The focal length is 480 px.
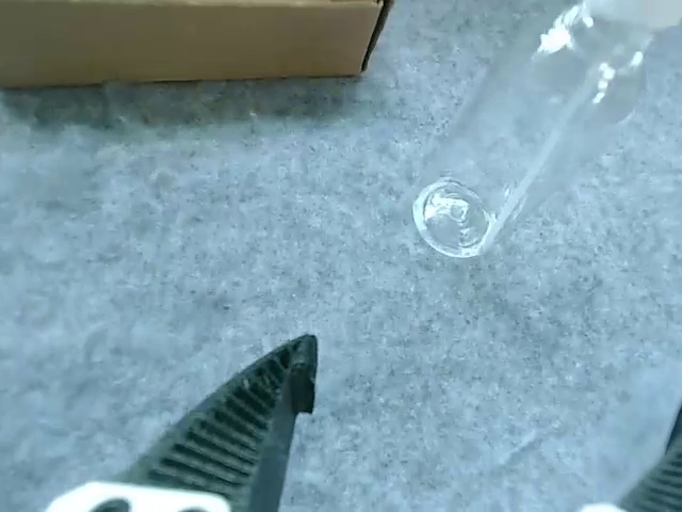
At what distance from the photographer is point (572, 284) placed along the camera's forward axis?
0.688ft

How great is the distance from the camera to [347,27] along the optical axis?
0.197 m

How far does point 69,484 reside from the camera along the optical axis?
0.451ft

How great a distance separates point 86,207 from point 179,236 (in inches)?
1.31

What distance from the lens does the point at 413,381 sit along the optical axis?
174 millimetres

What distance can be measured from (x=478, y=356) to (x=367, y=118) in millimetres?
116

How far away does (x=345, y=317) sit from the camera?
17.8 centimetres

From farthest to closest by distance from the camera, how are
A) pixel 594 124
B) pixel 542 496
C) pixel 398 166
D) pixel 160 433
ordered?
1. pixel 594 124
2. pixel 398 166
3. pixel 542 496
4. pixel 160 433

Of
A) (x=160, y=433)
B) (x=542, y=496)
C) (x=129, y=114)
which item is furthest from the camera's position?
(x=129, y=114)

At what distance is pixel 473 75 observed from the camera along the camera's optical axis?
0.824 ft

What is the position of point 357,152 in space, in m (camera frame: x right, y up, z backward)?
(0.002, 0.046, -0.211)

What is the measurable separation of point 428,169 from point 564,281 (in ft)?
0.251

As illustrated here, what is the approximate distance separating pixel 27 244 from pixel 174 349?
61mm

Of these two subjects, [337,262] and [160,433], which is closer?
[160,433]

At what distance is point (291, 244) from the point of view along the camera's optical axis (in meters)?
0.185

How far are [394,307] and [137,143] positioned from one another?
118mm

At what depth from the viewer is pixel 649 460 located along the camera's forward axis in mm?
185

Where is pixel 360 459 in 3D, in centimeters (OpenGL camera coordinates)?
(0.2, -6.7, -15.9)

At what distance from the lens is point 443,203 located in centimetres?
21.1

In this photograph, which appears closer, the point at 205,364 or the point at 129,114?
the point at 205,364

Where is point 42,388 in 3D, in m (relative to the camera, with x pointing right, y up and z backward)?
(-0.094, -0.040, -0.145)

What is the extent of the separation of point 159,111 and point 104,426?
4.74 inches

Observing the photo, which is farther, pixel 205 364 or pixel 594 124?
pixel 594 124
